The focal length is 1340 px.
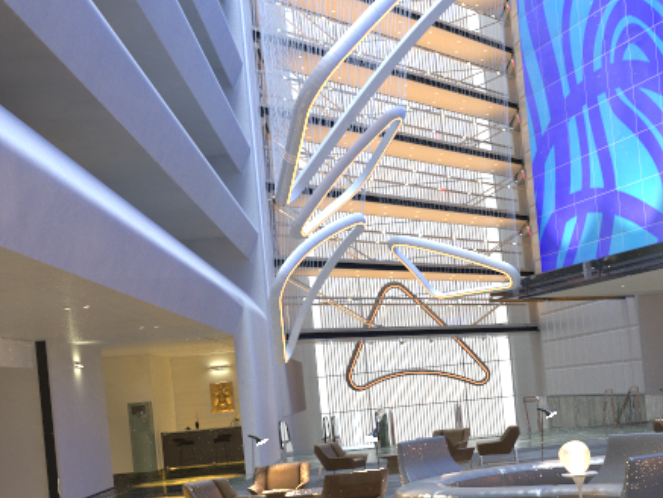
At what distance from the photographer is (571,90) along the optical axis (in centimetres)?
4035

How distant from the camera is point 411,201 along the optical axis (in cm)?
5375

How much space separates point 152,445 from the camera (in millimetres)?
39676

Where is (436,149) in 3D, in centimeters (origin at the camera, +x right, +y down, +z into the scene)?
(438, -410, 5634)

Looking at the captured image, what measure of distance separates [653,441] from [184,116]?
70.9ft

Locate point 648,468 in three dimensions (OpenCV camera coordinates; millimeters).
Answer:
(2916, 2010, 12086)

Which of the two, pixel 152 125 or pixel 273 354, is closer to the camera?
pixel 152 125

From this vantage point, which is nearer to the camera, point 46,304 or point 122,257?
point 122,257

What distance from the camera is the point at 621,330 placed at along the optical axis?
49.2 metres

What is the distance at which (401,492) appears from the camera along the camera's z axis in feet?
60.2

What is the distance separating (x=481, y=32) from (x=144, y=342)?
32130mm

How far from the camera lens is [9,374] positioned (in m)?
28.0

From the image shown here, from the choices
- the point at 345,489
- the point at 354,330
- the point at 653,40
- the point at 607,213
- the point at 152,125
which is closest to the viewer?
the point at 345,489

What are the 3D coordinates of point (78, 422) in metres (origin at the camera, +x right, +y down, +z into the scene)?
(-5.57, 3.85, 29.92)

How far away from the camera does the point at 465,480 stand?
1985 centimetres

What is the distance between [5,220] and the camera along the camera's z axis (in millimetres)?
12532

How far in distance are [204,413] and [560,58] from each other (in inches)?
638

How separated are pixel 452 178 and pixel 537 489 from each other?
41.0m

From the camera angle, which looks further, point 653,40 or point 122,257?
point 653,40

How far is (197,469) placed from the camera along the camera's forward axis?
37.9 meters

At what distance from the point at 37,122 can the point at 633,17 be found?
1927 cm

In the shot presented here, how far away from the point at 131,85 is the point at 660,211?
19520mm

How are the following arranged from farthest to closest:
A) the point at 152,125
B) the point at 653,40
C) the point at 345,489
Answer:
the point at 653,40 > the point at 152,125 > the point at 345,489
